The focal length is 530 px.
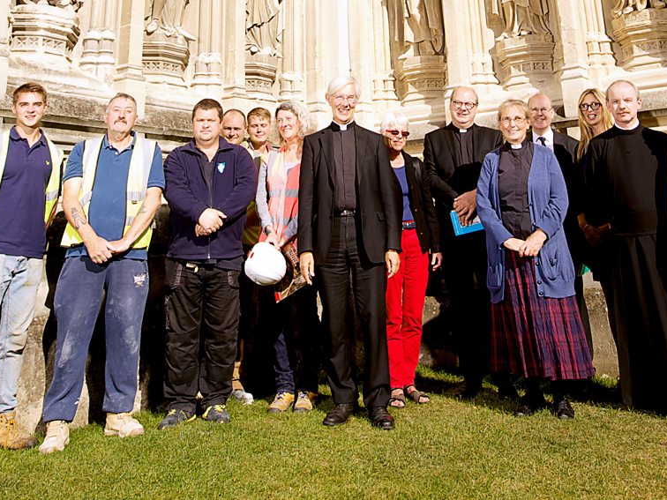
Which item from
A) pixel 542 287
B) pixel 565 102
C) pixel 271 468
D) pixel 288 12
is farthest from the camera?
pixel 288 12

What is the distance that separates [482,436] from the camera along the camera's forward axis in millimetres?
3112

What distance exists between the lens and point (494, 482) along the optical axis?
2476 millimetres

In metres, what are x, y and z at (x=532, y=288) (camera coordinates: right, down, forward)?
(1.36, 0.27, 3.55)

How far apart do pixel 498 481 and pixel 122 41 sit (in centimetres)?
528

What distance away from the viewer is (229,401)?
4.22 meters

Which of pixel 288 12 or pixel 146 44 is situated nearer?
pixel 146 44

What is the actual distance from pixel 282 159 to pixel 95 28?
278 cm

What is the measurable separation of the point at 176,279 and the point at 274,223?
83 cm

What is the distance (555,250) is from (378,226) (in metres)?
1.22

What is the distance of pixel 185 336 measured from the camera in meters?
3.76

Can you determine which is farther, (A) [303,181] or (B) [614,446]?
(A) [303,181]

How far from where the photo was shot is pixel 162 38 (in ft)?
19.3

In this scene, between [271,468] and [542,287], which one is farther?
[542,287]

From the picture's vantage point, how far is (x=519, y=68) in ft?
20.8

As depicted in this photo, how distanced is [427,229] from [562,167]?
3.89ft

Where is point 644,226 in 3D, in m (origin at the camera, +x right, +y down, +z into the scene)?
(2.19, -0.17, 3.60)

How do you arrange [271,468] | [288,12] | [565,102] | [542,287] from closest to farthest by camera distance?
[271,468]
[542,287]
[565,102]
[288,12]

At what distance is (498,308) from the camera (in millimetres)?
3746

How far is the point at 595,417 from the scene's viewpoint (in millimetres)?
3398

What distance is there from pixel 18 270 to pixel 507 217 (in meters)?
3.17

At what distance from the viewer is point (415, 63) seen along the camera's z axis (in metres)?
6.94

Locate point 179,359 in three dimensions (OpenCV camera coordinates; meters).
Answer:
(-1.06, 0.75, 3.73)
